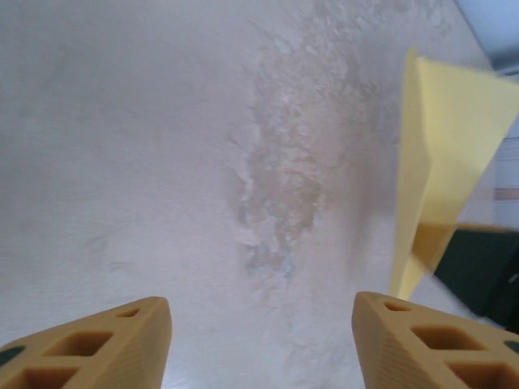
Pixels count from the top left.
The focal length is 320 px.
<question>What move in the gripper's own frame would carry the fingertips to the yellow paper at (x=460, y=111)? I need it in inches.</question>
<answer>Right: 5.5 inches, up: 1.1 inches and forward: 6.0 inches.</answer>
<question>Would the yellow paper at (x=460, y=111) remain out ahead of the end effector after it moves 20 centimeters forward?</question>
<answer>No.</answer>
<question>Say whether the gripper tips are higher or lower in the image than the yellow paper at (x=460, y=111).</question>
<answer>Lower.</answer>
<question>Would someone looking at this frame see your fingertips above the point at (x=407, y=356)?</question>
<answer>Yes.</answer>
